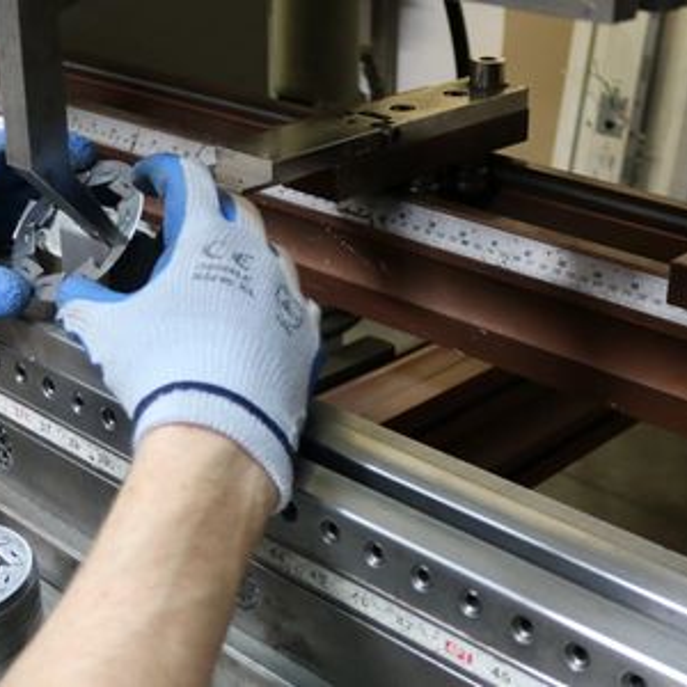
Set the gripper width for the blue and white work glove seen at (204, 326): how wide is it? about 10.9 centimetres
